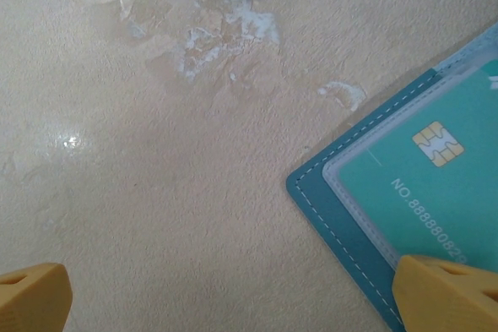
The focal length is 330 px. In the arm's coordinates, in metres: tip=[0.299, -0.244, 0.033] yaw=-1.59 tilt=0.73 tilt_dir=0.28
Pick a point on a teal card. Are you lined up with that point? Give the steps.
Teal card: at (432, 172)
Going straight down, the gripper lands at: (242, 267)
Offset right in the picture ≈ 0.057 m
Offset up in the picture ≈ 0.028 m
Picture right, in the arm's axes = (cos(yaw), sin(yaw)) = (cos(-1.59), sin(-1.59)) = (-0.019, -1.000)
Picture up, in the arm's axes = (-sin(yaw), cos(yaw)) = (1.000, -0.019)
Move = offset right · picture right + offset up · picture up = 0.057 · (-0.019, -1.000) + 0.028 · (1.000, -0.019) = (0.027, -0.058) m
Goal = tip + move = (0.299, -0.244) + (0.027, -0.058) = (0.326, -0.302) m
Length of the move = √(0.027² + (-0.058)²) = 0.064 m
Lined up (within 0.02 m)? 0.064 ≥ 0.02, so no
